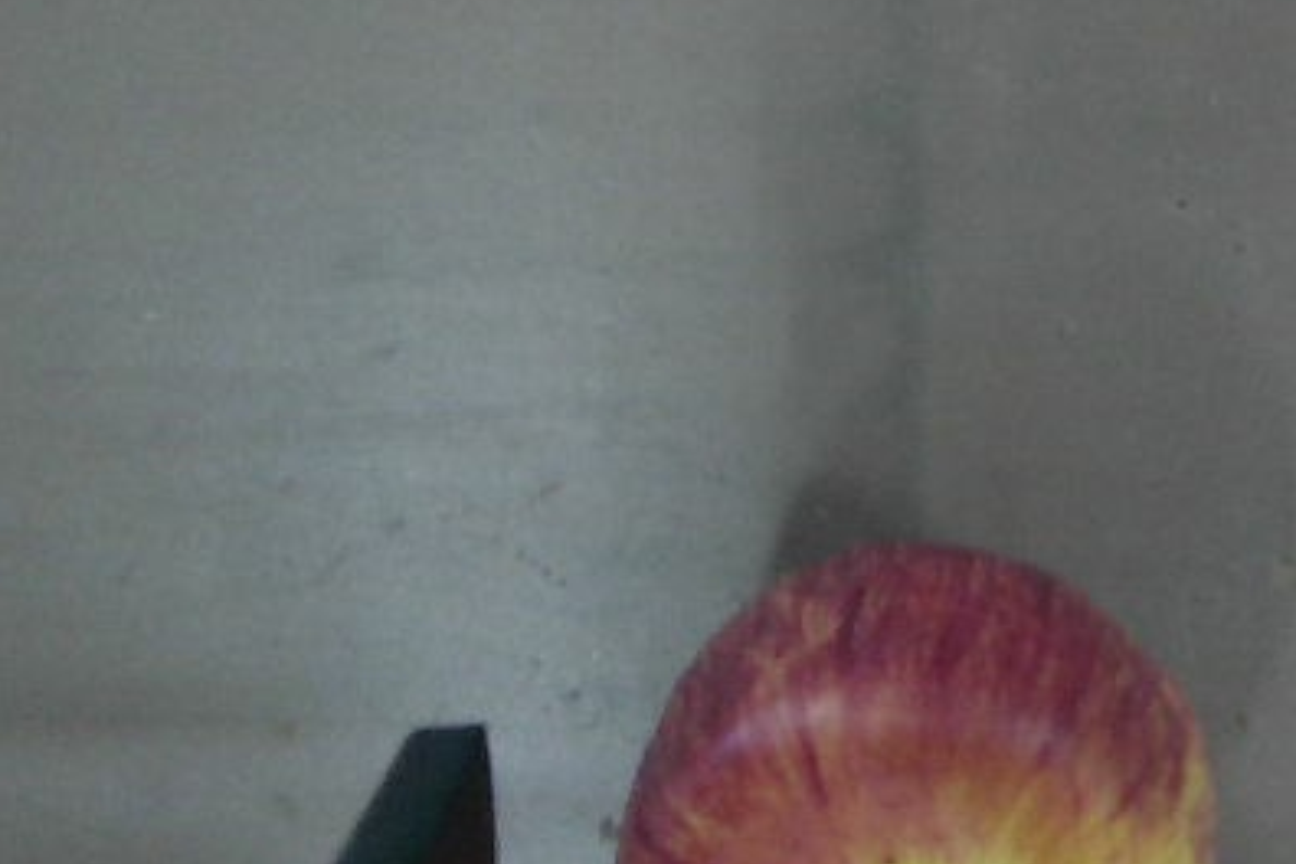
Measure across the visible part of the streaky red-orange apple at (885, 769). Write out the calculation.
Real size ~ 5.8 cm
Opposite edges: (643, 769), (1206, 769)
Size in the image = 1206 - 643 = 563 px
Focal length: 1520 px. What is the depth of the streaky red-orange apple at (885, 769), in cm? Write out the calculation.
Depth = focal length * real size / size in the image = 1520 * 5.8 / 563 = 15.7 cm
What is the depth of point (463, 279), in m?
0.21
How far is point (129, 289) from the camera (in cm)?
21.3
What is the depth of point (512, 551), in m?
0.21
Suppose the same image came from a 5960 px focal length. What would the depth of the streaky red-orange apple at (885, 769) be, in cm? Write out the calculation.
Depth = focal length * real size / size in the image = 5960 * 5.8 / 563 = 61.4 cm
